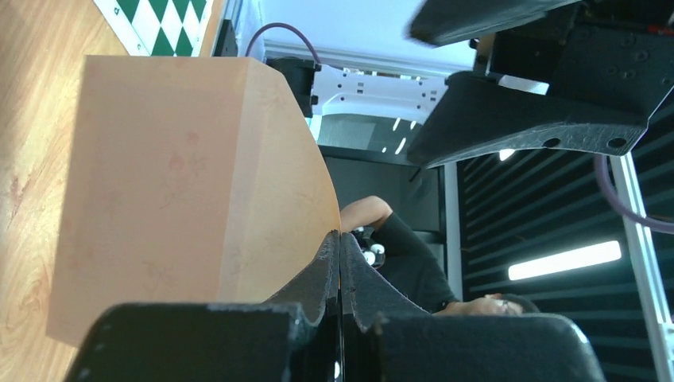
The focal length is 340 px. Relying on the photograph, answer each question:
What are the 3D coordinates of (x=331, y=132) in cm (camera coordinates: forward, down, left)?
(468.2, -84.2, 15.5)

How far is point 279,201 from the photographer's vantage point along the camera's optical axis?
15.5 cm

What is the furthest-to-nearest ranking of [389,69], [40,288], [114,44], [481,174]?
[481,174], [389,69], [114,44], [40,288]

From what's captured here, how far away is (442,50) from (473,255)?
3303mm

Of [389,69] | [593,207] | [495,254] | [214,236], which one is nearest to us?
[214,236]

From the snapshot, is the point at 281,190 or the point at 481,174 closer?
the point at 281,190

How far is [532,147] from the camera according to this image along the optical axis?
0.607 ft

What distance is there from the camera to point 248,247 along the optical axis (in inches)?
5.95

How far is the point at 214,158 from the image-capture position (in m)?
0.15

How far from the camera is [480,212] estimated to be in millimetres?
3724

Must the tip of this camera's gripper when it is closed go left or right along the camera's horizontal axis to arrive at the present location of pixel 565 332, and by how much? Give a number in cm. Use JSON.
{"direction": "right", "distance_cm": 2.3}

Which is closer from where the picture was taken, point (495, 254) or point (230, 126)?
point (230, 126)

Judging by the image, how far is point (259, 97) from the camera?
0.507ft

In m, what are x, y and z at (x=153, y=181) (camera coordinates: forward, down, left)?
(0.160, -0.006, 0.089)

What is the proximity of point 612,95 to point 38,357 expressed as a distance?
372 millimetres

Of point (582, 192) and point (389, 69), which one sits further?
point (582, 192)

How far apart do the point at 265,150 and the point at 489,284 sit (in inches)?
146.06

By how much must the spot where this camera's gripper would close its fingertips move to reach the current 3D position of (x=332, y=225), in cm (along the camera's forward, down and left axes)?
(0.9, -0.3, 0.3)

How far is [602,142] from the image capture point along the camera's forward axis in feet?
0.60

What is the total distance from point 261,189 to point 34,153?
15.3 cm

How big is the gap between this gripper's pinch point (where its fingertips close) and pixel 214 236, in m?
0.06

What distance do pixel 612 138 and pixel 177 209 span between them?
0.22 metres

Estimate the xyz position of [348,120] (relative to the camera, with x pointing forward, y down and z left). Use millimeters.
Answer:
(4800, -1030, -74)

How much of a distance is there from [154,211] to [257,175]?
5.2cm

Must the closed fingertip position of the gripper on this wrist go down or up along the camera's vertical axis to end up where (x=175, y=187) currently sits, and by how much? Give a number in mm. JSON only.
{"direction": "up", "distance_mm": 21}

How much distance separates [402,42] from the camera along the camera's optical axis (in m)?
0.83

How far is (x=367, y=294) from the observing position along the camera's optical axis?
0.08 meters
